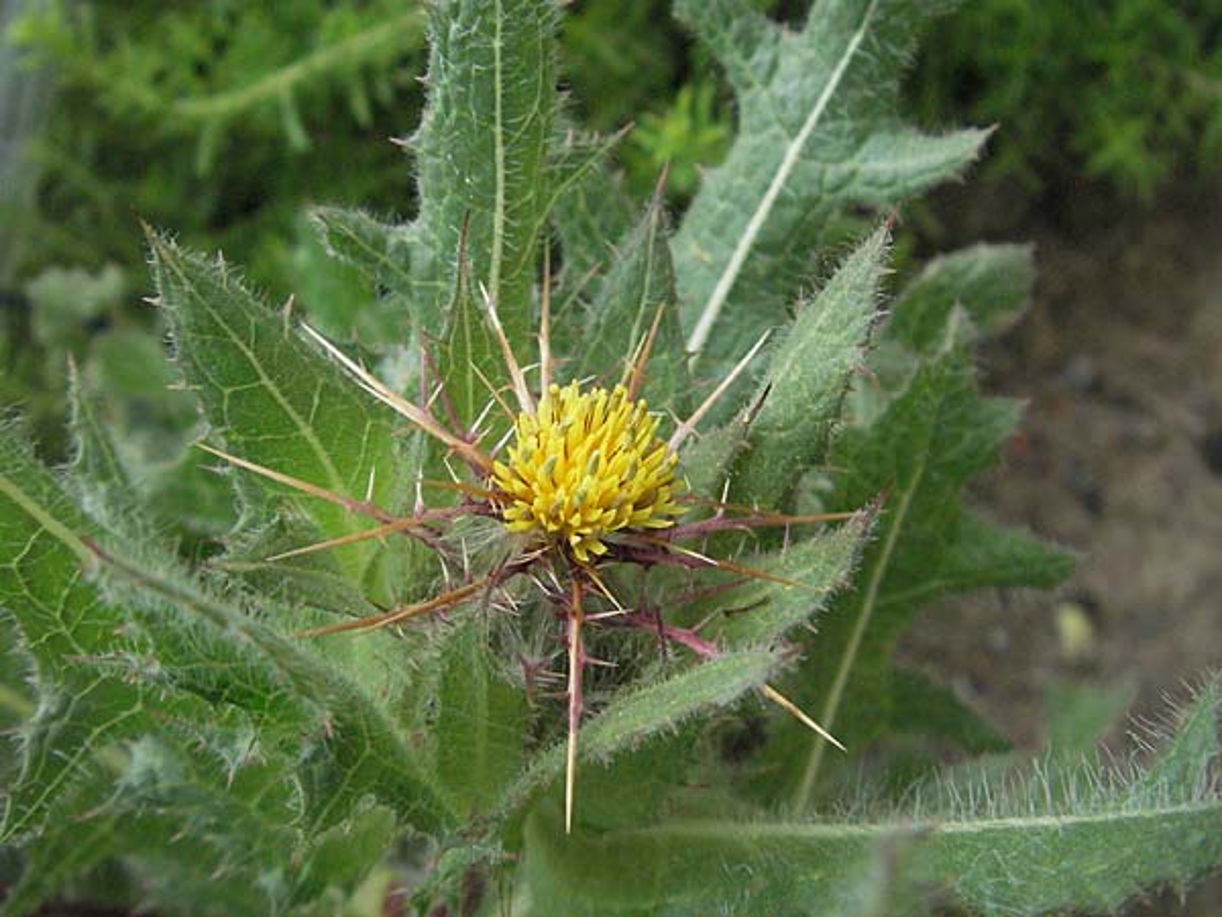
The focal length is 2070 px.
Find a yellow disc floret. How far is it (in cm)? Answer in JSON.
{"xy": [587, 469], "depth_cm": 21.0}
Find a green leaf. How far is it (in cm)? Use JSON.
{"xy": [905, 541], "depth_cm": 27.7}
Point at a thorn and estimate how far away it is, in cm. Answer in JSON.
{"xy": [573, 699], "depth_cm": 20.9}
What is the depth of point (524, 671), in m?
0.22
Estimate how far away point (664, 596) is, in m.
0.23
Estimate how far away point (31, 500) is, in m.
0.21
